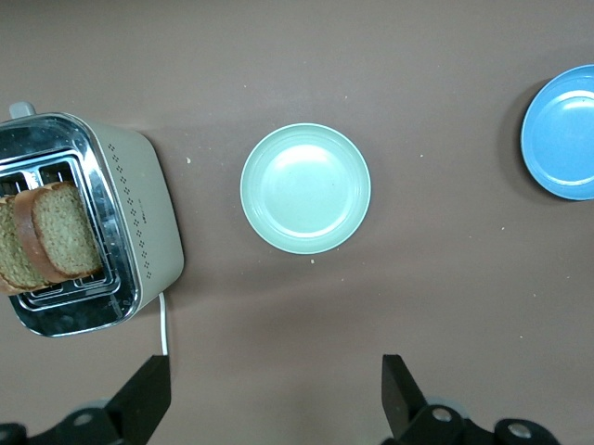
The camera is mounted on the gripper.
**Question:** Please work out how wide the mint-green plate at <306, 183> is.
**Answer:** 198 mm

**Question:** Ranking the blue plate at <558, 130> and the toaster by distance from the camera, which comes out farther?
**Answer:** the blue plate

